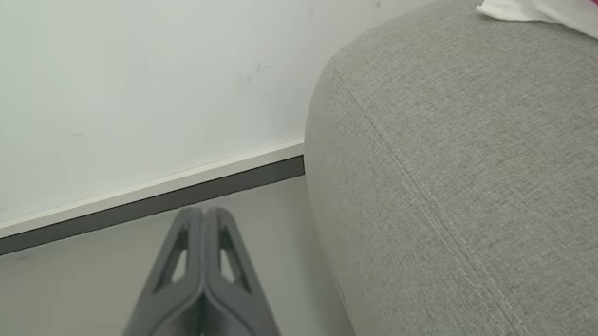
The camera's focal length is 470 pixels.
distance from camera to the seat seen at (x=554, y=211)? Answer in a sentence. The estimated depth of the seat seen at (x=554, y=211) from the camera is 240 mm.
What's farther from the viewpoint: the surface at (x=155, y=9) or the surface at (x=494, y=161)? Answer in a sentence. In terms of distance to the camera, between the surface at (x=155, y=9) and the surface at (x=494, y=161) the larger belongs to the surface at (x=155, y=9).
How long would a straight line from the seat seen at (x=554, y=211) to the surface at (x=67, y=99) be? Answer in a sentence. The direct distance between the seat seen at (x=554, y=211) and the surface at (x=67, y=99) works out to 634 mm.
